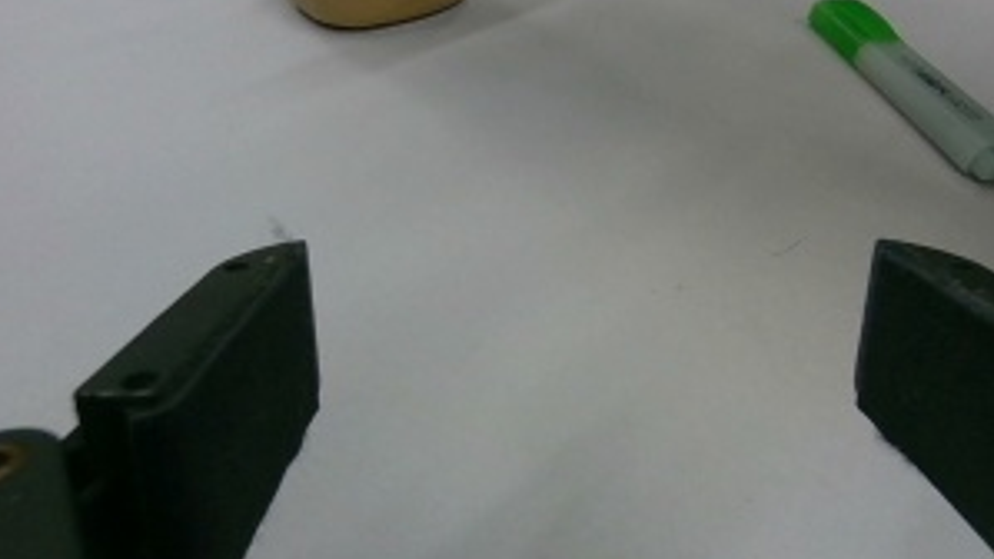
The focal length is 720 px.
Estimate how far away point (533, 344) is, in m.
0.20
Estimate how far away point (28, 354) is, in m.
0.18
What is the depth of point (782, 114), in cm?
29.2
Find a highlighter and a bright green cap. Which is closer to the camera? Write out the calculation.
Highlighter: at (979, 144), depth: about 26.6 cm
Bright green cap: at (846, 21), depth: about 32.5 cm
Comparison: 26.6 < 32.5
Closer: highlighter
